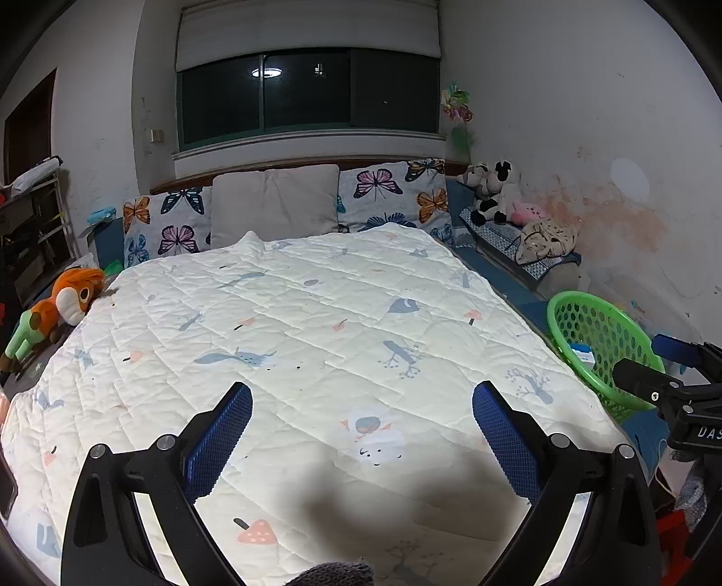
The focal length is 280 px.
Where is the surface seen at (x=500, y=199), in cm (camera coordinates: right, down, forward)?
(69.2, -53.2, 117.0)

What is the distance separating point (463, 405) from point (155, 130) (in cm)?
207.1

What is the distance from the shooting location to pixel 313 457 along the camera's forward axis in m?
0.199

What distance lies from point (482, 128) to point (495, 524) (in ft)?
6.135

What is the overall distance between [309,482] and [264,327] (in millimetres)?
209

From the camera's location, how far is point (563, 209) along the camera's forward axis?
0.947 metres

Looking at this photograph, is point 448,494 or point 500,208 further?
point 500,208

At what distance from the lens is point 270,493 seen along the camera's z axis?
0.168m

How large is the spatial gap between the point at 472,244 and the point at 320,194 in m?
0.831

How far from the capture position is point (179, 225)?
1.006m

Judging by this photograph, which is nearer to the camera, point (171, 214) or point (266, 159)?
point (171, 214)

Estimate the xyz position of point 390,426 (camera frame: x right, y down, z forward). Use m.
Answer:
(0.026, 0.103, 0.224)

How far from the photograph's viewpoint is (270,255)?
0.527 m

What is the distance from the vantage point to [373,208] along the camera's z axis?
1.165m

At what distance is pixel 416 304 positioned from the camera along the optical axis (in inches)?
14.95

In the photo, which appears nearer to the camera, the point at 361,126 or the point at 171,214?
the point at 171,214

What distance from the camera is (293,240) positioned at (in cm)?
59.8

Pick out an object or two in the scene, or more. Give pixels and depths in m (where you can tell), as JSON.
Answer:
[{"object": "grey pillow", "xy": [275, 205], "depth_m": 1.085}, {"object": "orange plush toy", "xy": [68, 302]}, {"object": "quilt", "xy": [316, 343], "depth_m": 0.317}]
